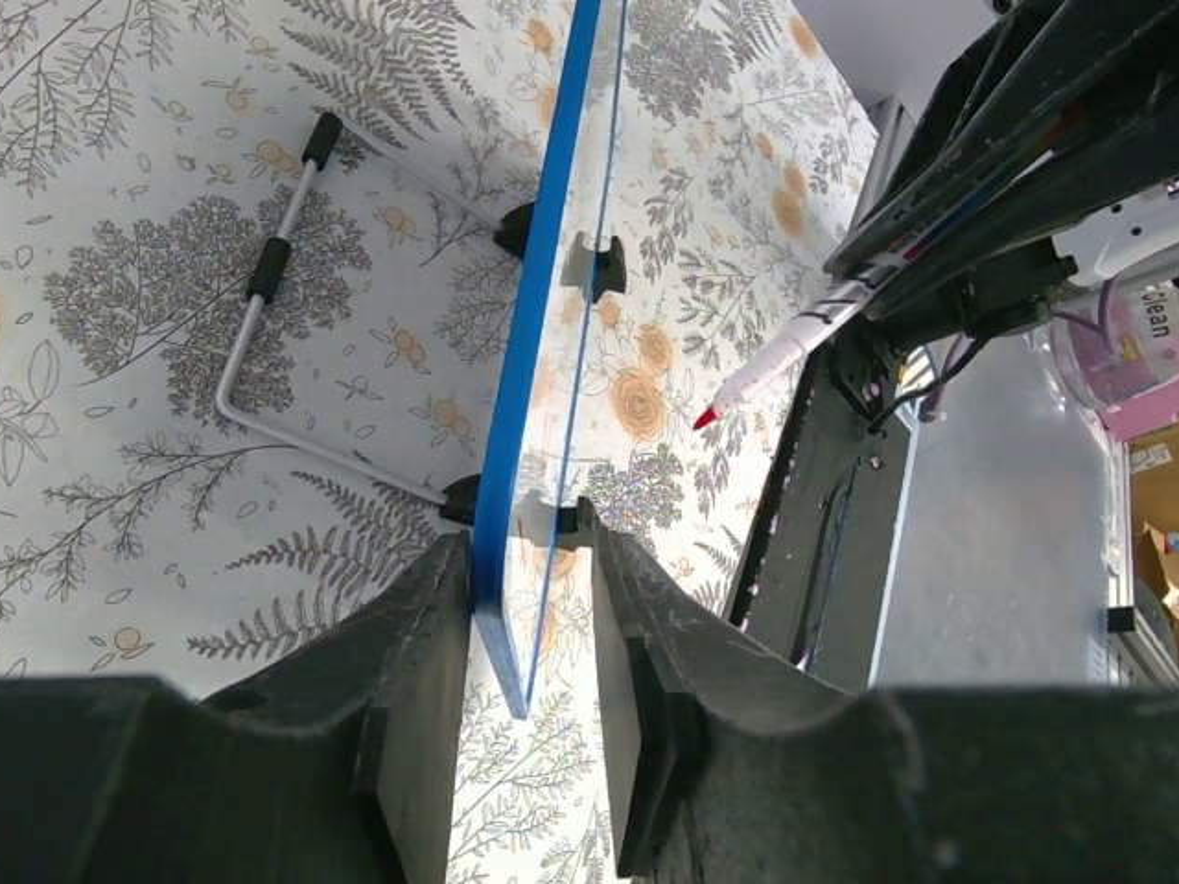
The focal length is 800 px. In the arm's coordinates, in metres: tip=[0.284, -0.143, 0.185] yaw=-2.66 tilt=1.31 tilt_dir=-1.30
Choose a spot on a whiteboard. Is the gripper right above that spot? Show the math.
Whiteboard: pixel (529, 334)
Spot straight below the gripper: (246, 642)
Error right in the image ≈ -0.013 m (as if seen from straight overhead; perspective puts the point's pixel right of the landing spot)
Error up in the image ≈ 0.036 m
Image right, in the arm's axes = (cos(yaw), sin(yaw)) = (cos(-2.66), sin(-2.66)) = (-0.886, -0.463)
Image up, in the arm's axes = (-sin(yaw), cos(yaw)) = (0.463, -0.886)
Move = error right × image right + error up × image up = -0.013 × (-0.886, -0.463) + 0.036 × (0.463, -0.886) = (0.028, -0.026) m
Target = tip + move = (0.284, -0.143) + (0.028, -0.026) = (0.312, -0.169) m
Distance to move = √(0.028² + (-0.026)²) = 0.038 m
Lined up (within 0.02 m)? 0.038 ≥ 0.02, so no
